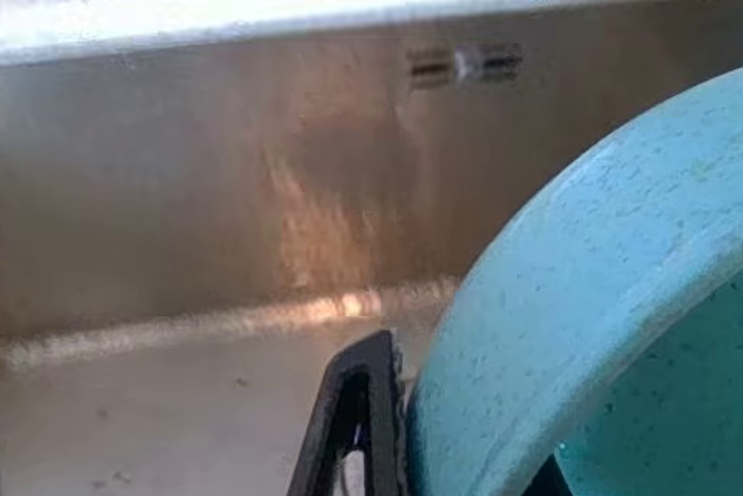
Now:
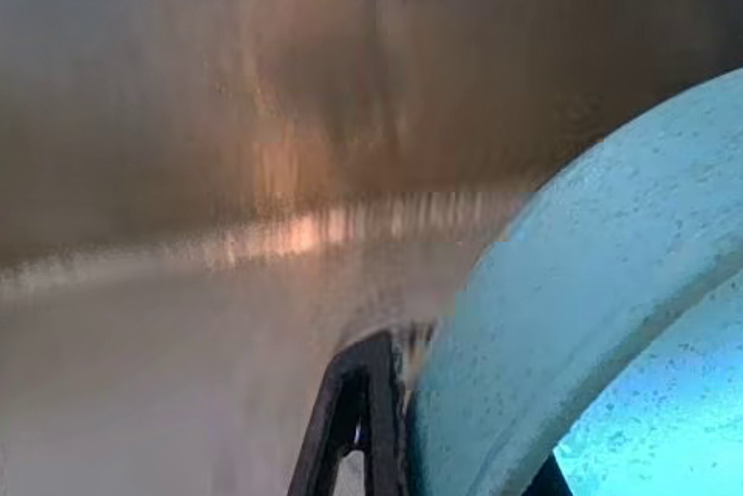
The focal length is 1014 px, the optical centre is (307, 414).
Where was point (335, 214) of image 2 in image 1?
[351, 287]
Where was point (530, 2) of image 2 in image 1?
[534, 90]
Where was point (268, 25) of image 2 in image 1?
[284, 111]
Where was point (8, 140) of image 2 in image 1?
[39, 214]
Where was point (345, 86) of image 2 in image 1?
[359, 167]
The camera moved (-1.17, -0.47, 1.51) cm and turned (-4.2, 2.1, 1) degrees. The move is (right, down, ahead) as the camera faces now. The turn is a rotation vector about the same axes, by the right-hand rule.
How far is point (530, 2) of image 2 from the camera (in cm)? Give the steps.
Match in image 1: (534, 90)
Lens distortion: small
Corrected for the turn = (534, 90) rotated by (4.2, -2.1, -1) degrees = (494, 5)
Shift in x = 494 - 530 = -36 px
Pixels from centre = 494 - 307 = 187 px
Depth = (focal length × move right - pixels from centre × move ahead) / shift = (1014 × (-1.17) - 187 × 1.51) / (-36) = (-1186.38 - 282.37) / (-36) = -1468.75 / (-36) = 40.8 cm
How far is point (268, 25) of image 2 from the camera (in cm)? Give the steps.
Match in image 1: (284, 111)
Lens distortion: small
Corrected for the turn = (284, 111) rotated by (4.2, -2.1, -1) degrees = (240, 28)
Shift in x = 240 - 268 = -28 px
Pixels from centre = 240 - 307 = -67 px
Depth = (focal length × move right - pixels from centre × move ahead) / shift = (1014 × (-1.17) - (-67) × 1.51) / (-28) = (-1186.38 - (-101.17)) / (-28) = -1085.21 / (-28) = 38.8 cm
